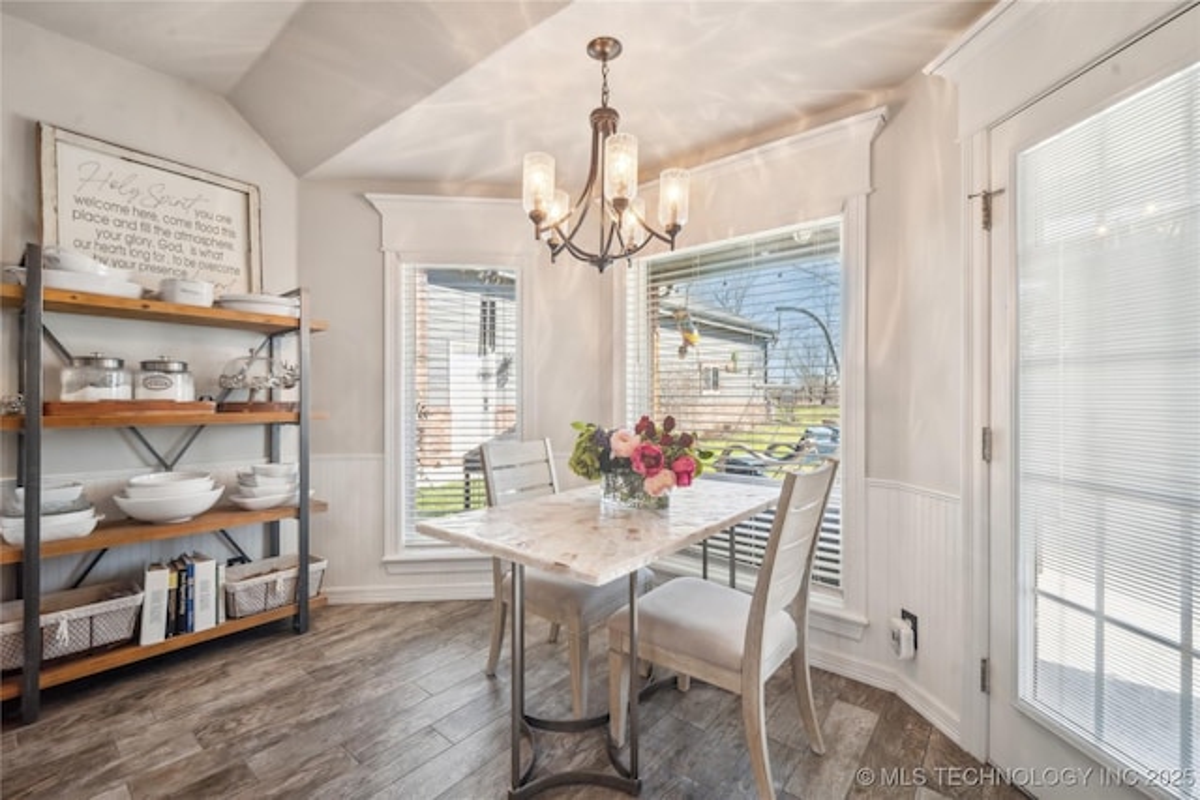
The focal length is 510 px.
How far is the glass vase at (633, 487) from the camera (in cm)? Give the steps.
Edge pixels: (602, 488), (673, 488)
Real span ≈ 25.4 cm
Span in pixels = 673 − 602 = 71 px
Distance = focal length × real span ÷ span in pixels = 510 × 25.4 ÷ 71 = 182.5 cm
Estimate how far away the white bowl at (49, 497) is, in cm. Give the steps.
Edge pixels: (13, 503), (83, 494)
Real span ≈ 27.2 cm
Span in pixels = √((83 − 13)² + (503 − 494)²) = 71 px
Distance = focal length × real span ÷ span in pixels = 510 × 27.2 ÷ 71 = 195.4 cm
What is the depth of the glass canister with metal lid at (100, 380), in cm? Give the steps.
Edge pixels: (60, 378), (132, 378)
Real span ≈ 28.2 cm
Span in pixels = 132 − 60 = 72 px
Distance = focal length × real span ÷ span in pixels = 510 × 28.2 ÷ 72 = 199.8 cm
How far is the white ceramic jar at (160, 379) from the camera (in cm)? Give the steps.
Edge pixels: (133, 379), (194, 379)
Real span ≈ 25.4 cm
Span in pixels = 194 − 133 = 61 px
Distance = focal length × real span ÷ span in pixels = 510 × 25.4 ÷ 61 = 212.4 cm
